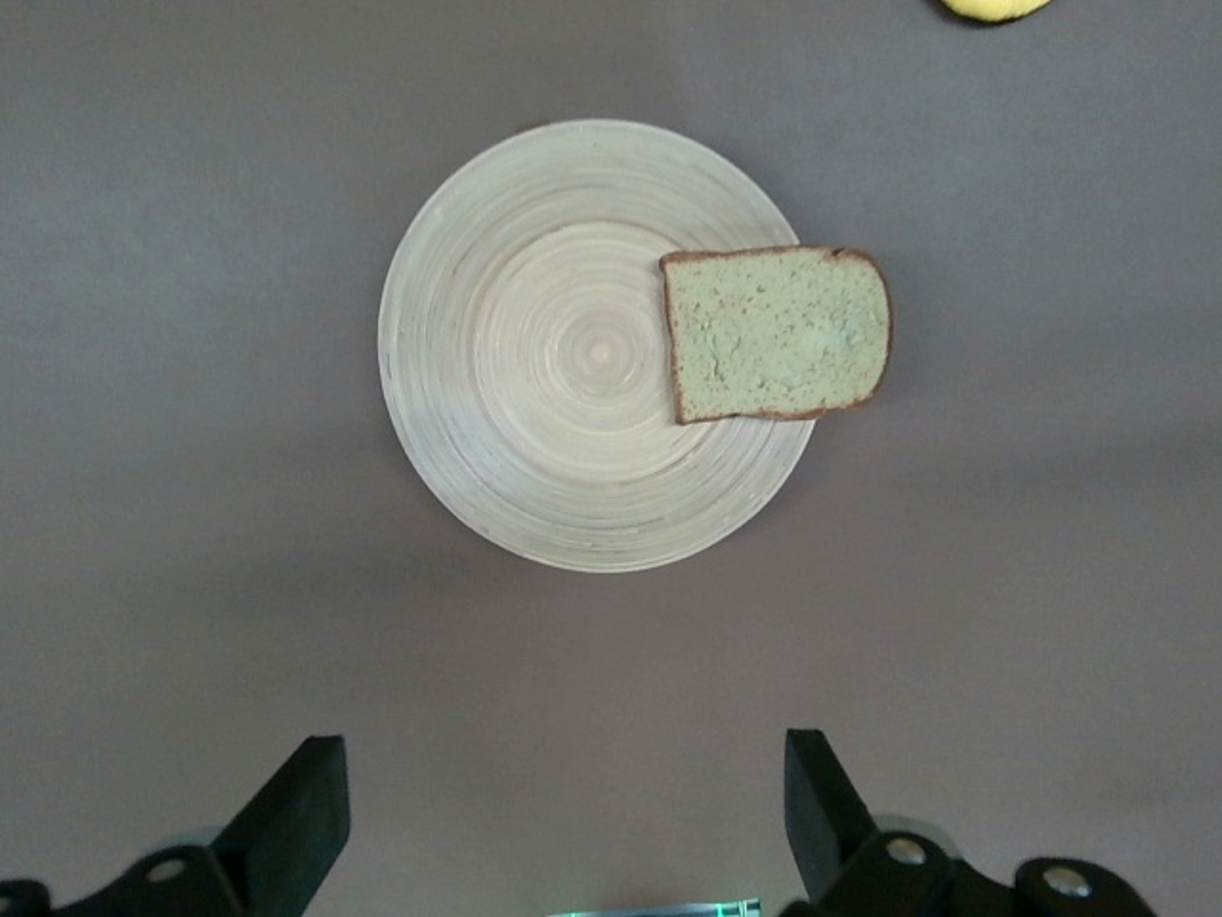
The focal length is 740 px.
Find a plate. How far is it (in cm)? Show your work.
Position in the image: (518, 342)
Edges: (572, 121), (609, 572)
Apparent size = √((609 - 572)² + (572 - 121)²) = 453 px
Real size ≈ 30.2 cm
Distance = focal length · real size / apparent size = 740 · 30.2 / 453 = 49.3 cm
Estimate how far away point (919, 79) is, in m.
0.481
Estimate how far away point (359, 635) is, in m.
0.591
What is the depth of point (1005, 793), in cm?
61.1
